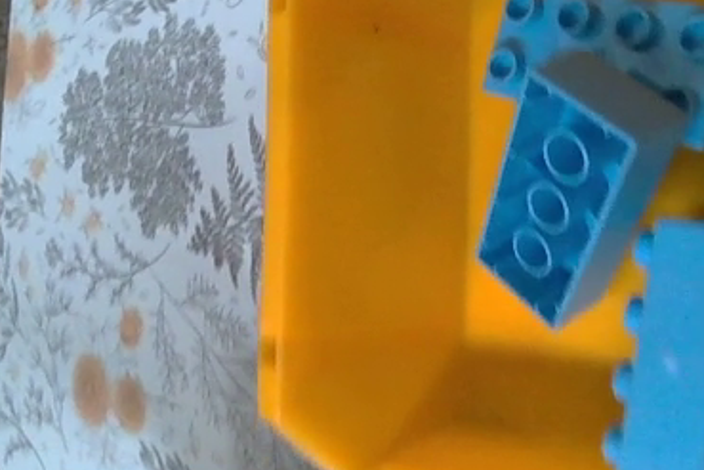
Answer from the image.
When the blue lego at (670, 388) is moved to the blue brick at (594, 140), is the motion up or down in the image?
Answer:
up
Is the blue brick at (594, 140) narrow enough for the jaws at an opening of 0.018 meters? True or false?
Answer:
false
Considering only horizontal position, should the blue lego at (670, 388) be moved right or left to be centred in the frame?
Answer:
left
